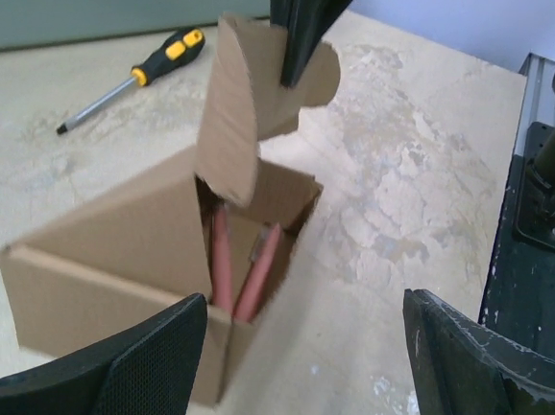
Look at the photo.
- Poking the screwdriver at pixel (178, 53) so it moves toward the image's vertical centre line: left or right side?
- left
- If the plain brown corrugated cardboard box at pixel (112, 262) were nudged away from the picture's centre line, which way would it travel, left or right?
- left
